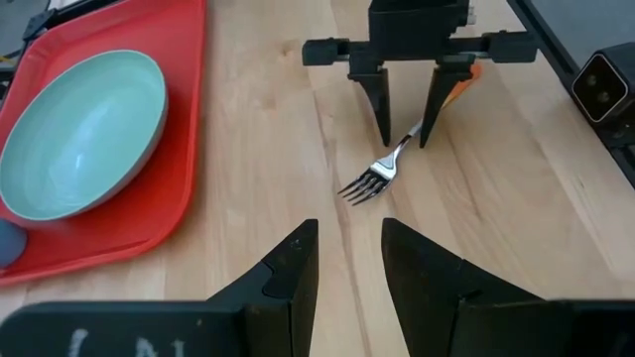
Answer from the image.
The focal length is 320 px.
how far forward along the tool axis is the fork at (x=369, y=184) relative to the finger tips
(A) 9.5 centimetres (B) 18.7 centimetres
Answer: B
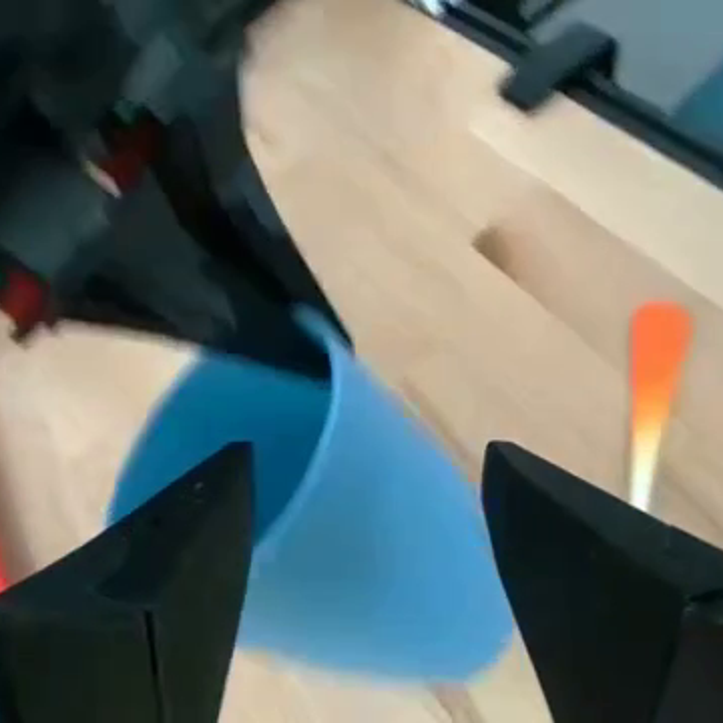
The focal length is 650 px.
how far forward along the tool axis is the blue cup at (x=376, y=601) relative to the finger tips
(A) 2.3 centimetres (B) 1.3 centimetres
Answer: A
